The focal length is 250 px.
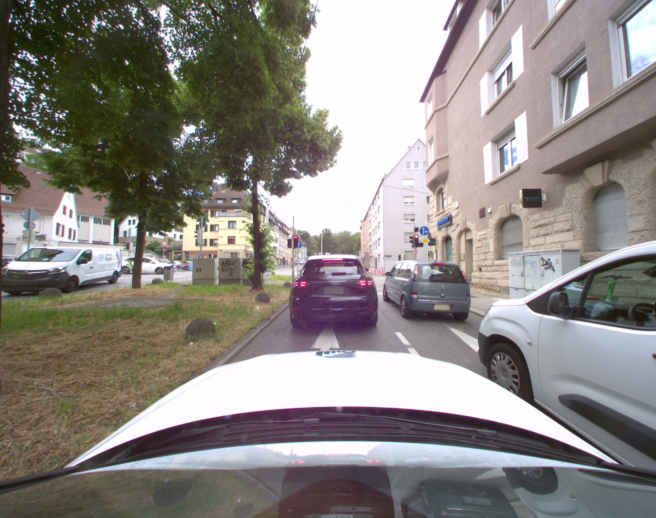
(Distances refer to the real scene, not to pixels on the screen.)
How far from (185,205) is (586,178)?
1327 centimetres

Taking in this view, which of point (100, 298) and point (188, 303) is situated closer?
point (188, 303)

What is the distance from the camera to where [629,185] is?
5701 mm

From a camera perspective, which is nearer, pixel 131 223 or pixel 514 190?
pixel 514 190

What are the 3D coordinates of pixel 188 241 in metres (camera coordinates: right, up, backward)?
(-29.64, 3.34, -50.67)

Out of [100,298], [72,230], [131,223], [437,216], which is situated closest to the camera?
[100,298]

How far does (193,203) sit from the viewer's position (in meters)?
9.92

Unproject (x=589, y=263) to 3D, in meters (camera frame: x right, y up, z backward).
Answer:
(2.07, -0.05, -1.98)

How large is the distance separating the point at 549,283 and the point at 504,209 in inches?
364

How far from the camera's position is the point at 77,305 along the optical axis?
510cm

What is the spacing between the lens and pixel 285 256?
240 feet

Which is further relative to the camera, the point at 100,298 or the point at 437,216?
the point at 437,216

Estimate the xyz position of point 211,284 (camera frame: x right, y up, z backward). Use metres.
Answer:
(-5.45, -1.20, -11.07)

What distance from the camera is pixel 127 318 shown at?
495 cm

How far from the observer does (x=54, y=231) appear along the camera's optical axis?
31.6 meters

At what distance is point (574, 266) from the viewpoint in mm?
2086

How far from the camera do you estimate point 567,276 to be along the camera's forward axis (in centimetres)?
213

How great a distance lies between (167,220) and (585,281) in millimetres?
11342

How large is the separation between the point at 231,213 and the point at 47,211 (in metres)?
23.5

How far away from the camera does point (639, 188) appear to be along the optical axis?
215 inches

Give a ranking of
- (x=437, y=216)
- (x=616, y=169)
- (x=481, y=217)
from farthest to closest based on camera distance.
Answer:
(x=437, y=216) > (x=481, y=217) > (x=616, y=169)

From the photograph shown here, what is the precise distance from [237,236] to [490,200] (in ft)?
145

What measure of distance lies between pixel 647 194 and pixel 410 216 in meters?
31.6
